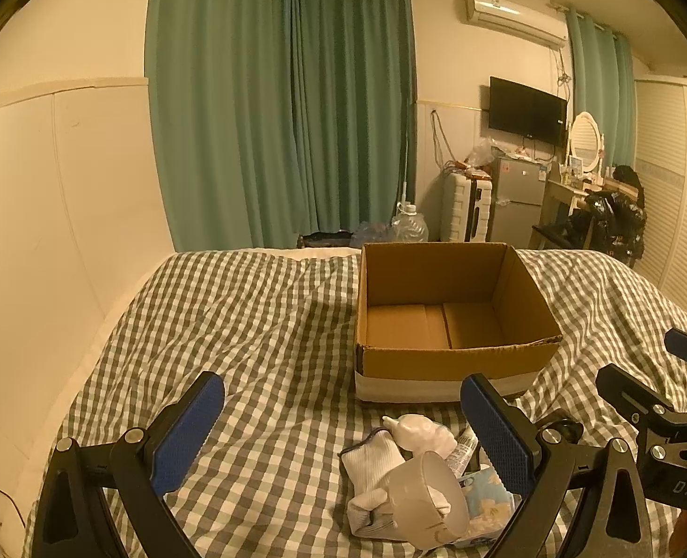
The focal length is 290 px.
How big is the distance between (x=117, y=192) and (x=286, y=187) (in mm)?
1266

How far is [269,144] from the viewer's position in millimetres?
1379

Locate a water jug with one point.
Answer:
[409,226]

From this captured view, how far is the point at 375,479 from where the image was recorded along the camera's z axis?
18.1 centimetres

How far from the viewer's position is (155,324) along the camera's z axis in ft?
1.157

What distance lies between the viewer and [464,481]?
0.606ft

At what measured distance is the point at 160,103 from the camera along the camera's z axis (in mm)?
571

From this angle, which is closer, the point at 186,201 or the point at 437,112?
the point at 186,201

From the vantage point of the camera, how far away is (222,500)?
5.51 inches

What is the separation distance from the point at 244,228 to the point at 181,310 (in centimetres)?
89.9

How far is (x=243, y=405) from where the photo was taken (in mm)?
245

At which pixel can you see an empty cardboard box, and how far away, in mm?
(451, 371), 224 mm

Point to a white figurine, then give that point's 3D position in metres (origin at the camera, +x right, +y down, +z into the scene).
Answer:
(419,431), at (0.067, 0.134, 0.221)

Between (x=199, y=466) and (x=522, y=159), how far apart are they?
196.4 cm

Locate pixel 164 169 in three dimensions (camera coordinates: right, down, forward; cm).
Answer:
(-45.5, -28.9, 59.7)

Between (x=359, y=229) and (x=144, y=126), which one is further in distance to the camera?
(x=359, y=229)

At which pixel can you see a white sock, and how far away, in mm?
(369, 469), 190 mm

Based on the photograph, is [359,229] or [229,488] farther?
[359,229]

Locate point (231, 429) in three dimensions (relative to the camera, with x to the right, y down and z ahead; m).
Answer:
(-0.099, 0.132, 0.216)

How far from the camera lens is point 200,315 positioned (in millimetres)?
380

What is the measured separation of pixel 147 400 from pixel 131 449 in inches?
11.52
